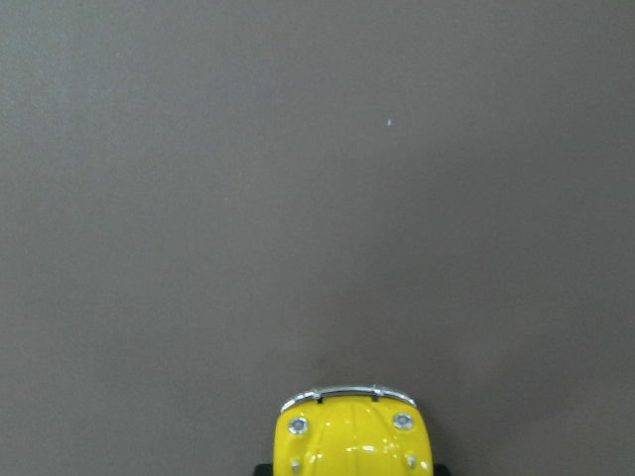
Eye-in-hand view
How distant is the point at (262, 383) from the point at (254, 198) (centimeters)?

6.6

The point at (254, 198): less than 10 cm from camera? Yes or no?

no

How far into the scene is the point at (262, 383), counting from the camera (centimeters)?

16.2

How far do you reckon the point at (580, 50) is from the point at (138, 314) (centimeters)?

18.6

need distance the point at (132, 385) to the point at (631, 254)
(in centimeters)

18.3

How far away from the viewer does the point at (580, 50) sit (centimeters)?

16.6

